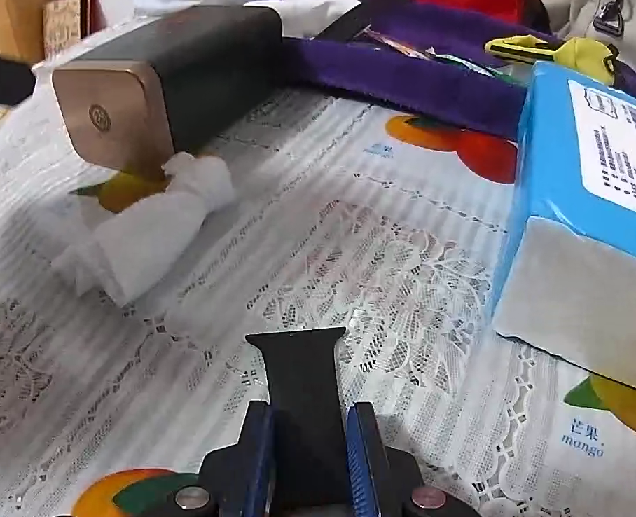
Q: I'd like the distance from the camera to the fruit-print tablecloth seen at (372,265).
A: 6.6 in
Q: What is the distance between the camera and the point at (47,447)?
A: 4.4 in
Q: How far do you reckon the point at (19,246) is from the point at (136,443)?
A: 5.0 in
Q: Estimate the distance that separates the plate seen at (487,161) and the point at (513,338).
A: not in frame
